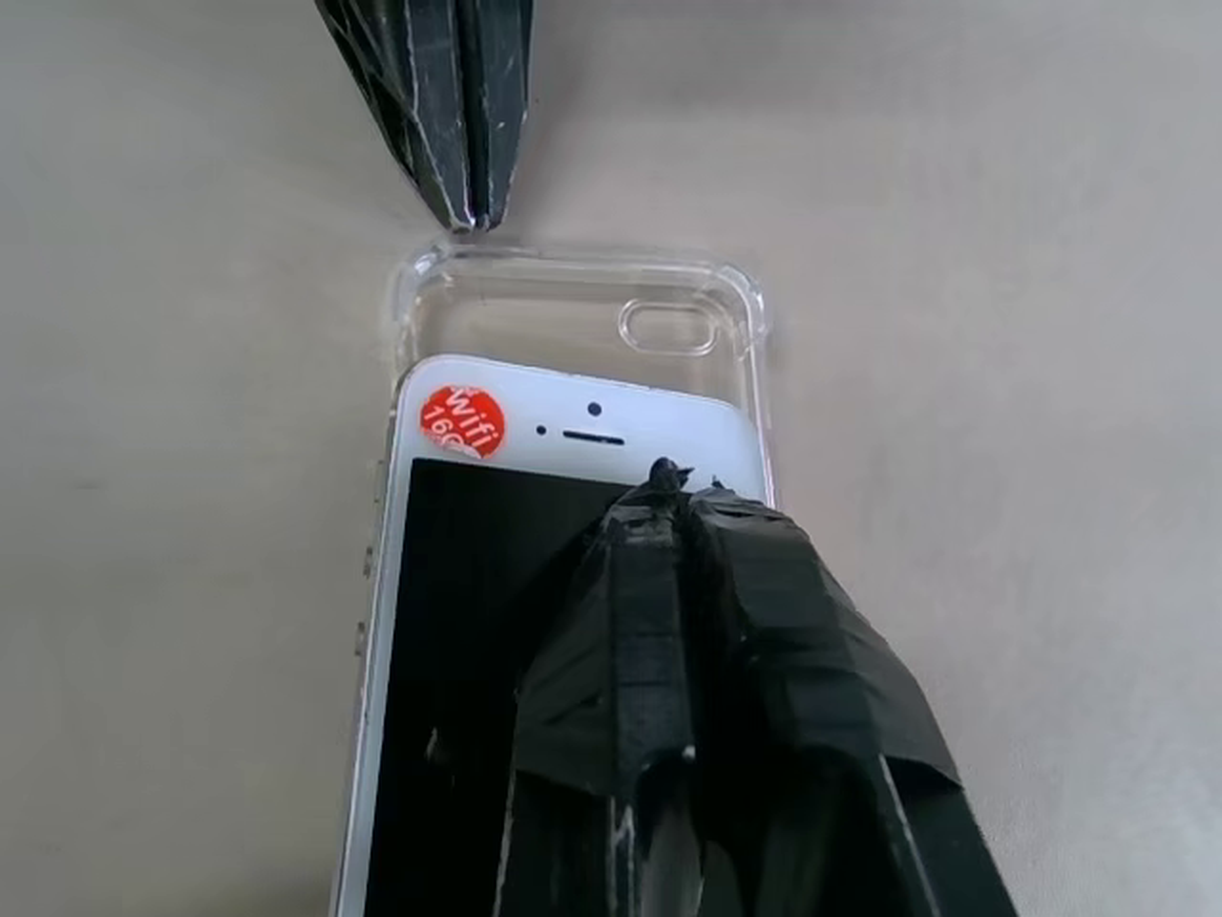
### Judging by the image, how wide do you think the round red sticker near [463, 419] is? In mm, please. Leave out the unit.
11

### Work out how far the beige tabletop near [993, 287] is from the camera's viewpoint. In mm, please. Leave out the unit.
129

